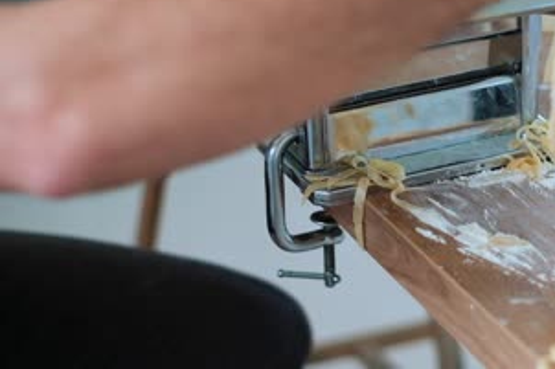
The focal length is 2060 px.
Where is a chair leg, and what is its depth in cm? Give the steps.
Location: (151, 213)
Endpoints: (144, 248), (157, 178)
Size in pixels = sqrt((157 - 144)^2 + (248 - 178)^2) = 71 px
True size ≈ 6.4 cm
Depth = focal length * true size / size in pixels = 2060 * 6.4 / 71 = 185.7 cm
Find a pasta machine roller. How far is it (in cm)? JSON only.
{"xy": [419, 116], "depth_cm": 123.8}
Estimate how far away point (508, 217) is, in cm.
118.8
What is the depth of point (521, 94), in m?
1.256
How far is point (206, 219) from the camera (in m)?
2.173
